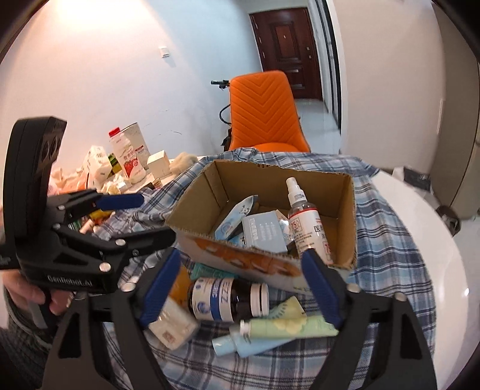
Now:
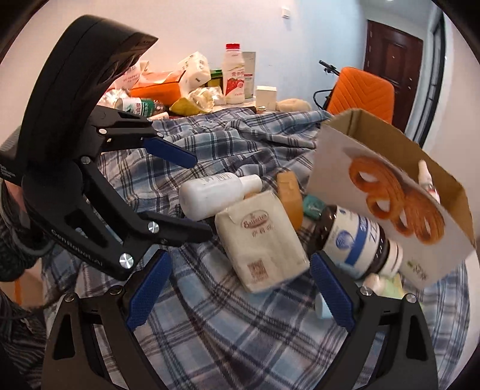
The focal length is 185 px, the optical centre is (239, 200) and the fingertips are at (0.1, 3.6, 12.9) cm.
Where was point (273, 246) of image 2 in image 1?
[168, 321]
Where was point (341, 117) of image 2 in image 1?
[195, 183]
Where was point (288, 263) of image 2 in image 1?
[181, 329]
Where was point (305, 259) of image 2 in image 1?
[191, 323]
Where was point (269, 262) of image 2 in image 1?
[171, 331]
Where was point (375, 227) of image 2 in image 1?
[227, 288]
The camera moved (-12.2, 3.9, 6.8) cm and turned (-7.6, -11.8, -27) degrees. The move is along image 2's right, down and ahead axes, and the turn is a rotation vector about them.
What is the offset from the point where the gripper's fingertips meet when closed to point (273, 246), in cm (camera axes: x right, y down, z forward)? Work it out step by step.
In image 1: (168, 321)
Lens distortion: too large to triangulate
Estimated depth ≈ 13.7 cm
Right of the camera ≈ 2.6 cm
Down from the camera ≈ 3.6 cm
Offset = (right, down, depth) - fingertips = (2.6, 3.6, 13.7) - (0.1, 3.6, 12.9) = (2.5, 0.0, 0.8) cm
Is that point where the fingertips would close? maybe
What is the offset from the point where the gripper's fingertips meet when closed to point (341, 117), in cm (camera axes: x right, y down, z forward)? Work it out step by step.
In image 1: (195, 183)
Lens distortion: too large to triangulate
Estimated depth ≈ 18.1 cm
Right of the camera ≈ 12.4 cm
Down from the camera ≈ -10.0 cm
Offset = (right, down, depth) - fingertips = (12.4, -10.0, 18.1) - (0.1, 3.6, 12.9) = (12.3, -13.6, 5.2) cm
Is that point where the fingertips would close? no
